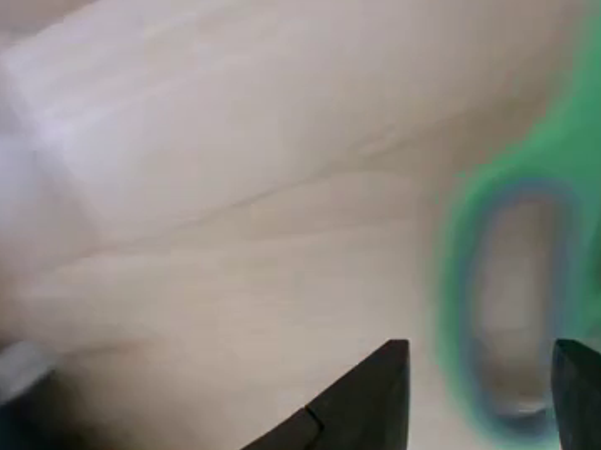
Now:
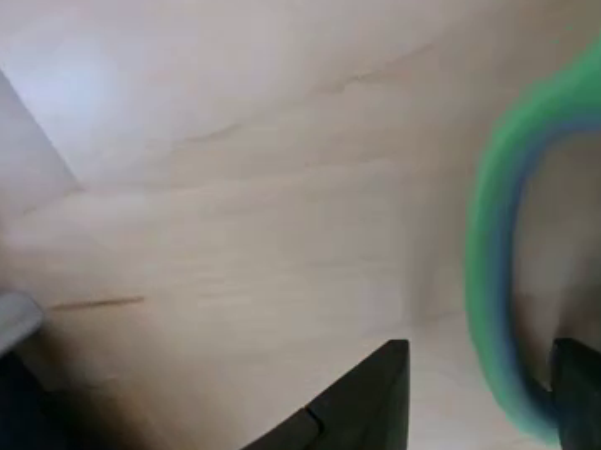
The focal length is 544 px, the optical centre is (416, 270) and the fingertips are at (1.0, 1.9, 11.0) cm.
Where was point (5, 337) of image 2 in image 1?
[18, 382]
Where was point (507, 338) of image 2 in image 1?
[469, 369]
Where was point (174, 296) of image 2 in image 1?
[180, 342]
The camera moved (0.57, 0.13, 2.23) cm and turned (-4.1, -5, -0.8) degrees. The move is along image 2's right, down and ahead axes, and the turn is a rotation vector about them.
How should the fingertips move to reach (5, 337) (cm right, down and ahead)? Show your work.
In image 1: (18, 382)
Lens distortion: small
Without the rotation = (18, 382) rotated by (4.1, 5, 0.8) degrees = (89, 332)
Shift in x = 89 - 5 = 84 px
Pixels from centre = 89 - 416 = -327 px
Depth = (focal length · move right - pixels from centre · move ahead) / shift = (544 · 0.57 - (-327) · 2.23) / 84 = (310.08 - (-729.21)) / 84 = 1039.29 / 84 = 12.4 cm
Right of the camera = (x - centre x) · depth / focal length = (5 - 416) · 12.4 / 544 = -9.4 cm
Down from the camera = (y - centre y) · depth / focal length = (337 - 270) · 12.4 / 544 = 1.5 cm
Offset = (right, down, depth) - fingertips = (-9.4, 1.5, 12.4) - (1.0, 1.9, 11.0) = (-10.4, -0.4, 1.4) cm
Between the fingers? no
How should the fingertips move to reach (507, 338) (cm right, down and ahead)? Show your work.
In image 1: (469, 369)
Lens distortion: small
Without the rotation = (469, 369) rotated by (4.1, 5, 0.8) degrees = (516, 331)
Shift in x = 516 - 507 = 9 px, too small to triangulate
Estimated depth ≈ 10.2 cm
Right of the camera = (x - centre x) · depth / focal length = (507 - 416) · 10.2 / 544 = 1.7 cm
Down from the camera = (y - centre y) · depth / focal length = (338 - 270) · 10.2 / 544 = 1.3 cm
Offset = (right, down, depth) - fingertips = (1.7, 1.3, 10.2) - (1.0, 1.9, 11.0) = (0.7, -0.6, -0.8) cm
Between the fingers? yes
